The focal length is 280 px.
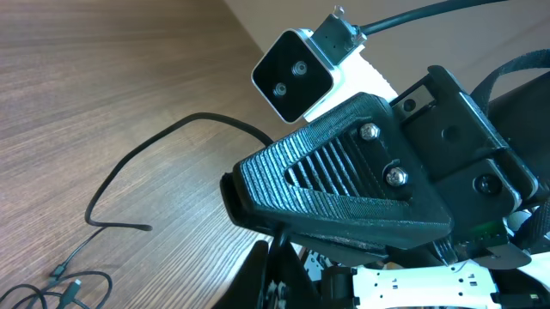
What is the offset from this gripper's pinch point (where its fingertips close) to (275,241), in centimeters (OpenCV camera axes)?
(0.1, -0.7, -0.9)

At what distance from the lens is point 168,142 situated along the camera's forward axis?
1.758ft

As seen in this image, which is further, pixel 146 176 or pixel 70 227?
pixel 146 176

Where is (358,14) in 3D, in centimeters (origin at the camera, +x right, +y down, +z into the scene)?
(22.5, -38.0, 74.5)

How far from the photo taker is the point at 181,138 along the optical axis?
22.10 inches

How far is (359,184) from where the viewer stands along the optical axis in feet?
0.337

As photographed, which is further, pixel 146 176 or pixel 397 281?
pixel 146 176

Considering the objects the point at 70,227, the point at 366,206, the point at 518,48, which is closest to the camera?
the point at 366,206

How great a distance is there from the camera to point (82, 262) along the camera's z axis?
370mm

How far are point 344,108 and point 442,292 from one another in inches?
16.25

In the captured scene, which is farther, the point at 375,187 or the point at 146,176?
the point at 146,176

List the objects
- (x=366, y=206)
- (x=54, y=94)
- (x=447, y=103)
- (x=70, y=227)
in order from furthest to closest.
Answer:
(x=54, y=94) → (x=70, y=227) → (x=447, y=103) → (x=366, y=206)

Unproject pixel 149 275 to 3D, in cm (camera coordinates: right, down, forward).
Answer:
(-19.0, 18.2, 41.9)

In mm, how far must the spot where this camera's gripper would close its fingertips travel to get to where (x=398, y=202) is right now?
48

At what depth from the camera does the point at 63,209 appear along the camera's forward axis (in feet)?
1.249

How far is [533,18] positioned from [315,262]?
0.725 metres

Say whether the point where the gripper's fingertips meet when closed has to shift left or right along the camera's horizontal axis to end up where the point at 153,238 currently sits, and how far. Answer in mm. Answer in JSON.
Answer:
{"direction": "left", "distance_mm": 195}

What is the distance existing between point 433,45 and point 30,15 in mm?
859

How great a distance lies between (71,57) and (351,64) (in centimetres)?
52.3

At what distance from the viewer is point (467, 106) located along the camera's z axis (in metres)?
0.110

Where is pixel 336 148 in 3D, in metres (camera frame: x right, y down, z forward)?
(0.023, -0.002, 0.106)

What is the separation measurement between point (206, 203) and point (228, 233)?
0.072 meters

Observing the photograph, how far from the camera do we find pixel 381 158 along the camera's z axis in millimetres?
110

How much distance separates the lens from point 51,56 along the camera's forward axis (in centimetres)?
45.6

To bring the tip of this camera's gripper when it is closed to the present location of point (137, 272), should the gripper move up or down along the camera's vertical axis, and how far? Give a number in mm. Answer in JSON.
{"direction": "down", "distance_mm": 140}

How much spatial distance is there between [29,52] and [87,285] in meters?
0.370

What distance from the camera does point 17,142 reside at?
1.241ft
